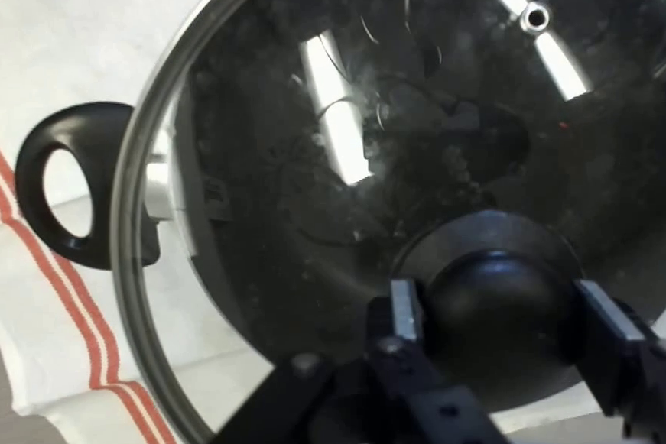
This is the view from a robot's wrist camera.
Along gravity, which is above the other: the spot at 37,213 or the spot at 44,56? The spot at 37,213
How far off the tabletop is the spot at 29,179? Roughly 103 millimetres
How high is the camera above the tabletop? Roughly 349 millimetres
